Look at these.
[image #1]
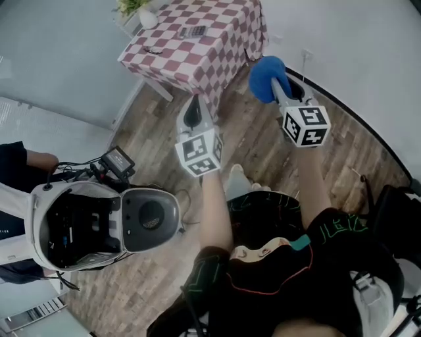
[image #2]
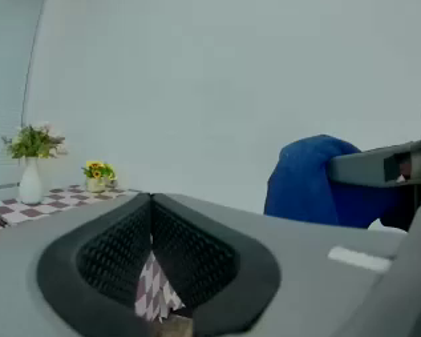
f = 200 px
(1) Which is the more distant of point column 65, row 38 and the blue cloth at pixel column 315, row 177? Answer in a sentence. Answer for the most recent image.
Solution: My answer is point column 65, row 38.
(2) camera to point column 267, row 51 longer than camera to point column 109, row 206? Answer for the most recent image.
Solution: yes
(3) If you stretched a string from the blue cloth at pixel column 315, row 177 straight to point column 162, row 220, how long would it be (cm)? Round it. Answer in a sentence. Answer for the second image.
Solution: It's about 18 cm.
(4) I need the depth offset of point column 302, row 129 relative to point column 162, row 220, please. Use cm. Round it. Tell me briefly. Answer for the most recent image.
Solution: 83 cm, approximately.
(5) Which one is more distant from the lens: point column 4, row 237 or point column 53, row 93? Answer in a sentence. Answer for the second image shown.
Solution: I think point column 53, row 93.
